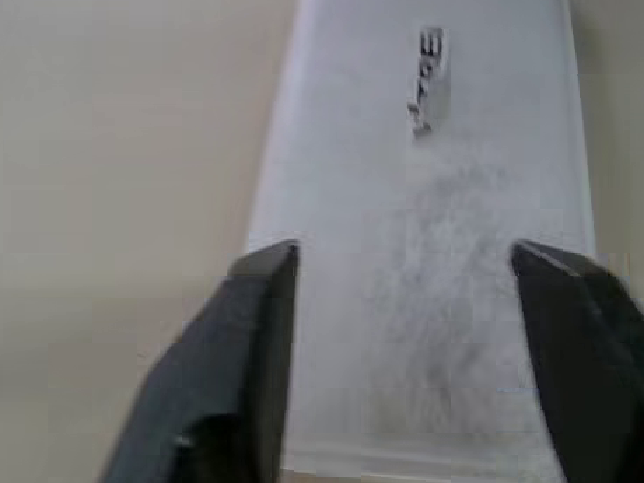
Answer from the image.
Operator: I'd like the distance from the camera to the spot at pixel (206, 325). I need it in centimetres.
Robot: 7.2 centimetres
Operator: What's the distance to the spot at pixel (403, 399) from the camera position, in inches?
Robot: 4.3 inches
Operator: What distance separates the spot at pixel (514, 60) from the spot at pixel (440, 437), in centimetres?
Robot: 10.3 centimetres
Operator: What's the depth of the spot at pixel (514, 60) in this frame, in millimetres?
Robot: 149 millimetres
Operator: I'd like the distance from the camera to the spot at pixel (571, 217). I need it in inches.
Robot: 4.9 inches
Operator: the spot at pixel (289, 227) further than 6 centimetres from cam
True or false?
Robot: True
